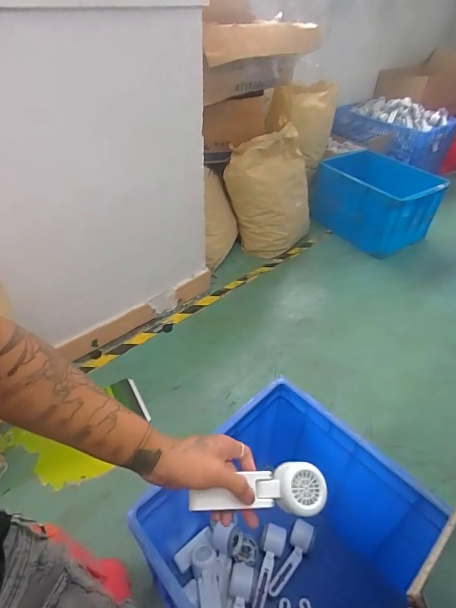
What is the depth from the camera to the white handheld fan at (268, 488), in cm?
44.8
